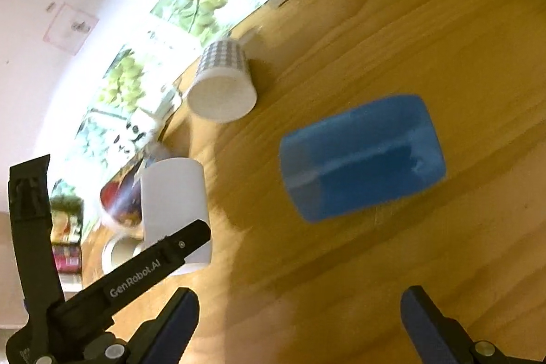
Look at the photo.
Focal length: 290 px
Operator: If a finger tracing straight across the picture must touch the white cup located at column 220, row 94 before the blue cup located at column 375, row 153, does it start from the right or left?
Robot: left
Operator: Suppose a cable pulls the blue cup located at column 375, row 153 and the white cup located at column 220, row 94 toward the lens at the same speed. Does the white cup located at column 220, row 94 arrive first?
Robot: no
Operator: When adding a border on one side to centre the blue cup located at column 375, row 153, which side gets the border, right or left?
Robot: right
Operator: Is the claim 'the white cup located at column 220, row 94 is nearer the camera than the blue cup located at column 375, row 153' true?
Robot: no
